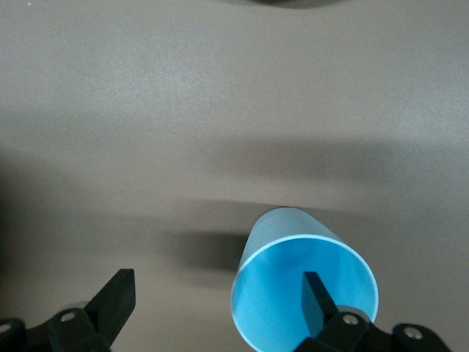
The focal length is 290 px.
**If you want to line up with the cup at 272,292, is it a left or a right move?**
right

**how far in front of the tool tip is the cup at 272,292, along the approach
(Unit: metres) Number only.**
0.037

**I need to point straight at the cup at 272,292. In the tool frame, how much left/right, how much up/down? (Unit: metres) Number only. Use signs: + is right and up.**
0.036, -0.022

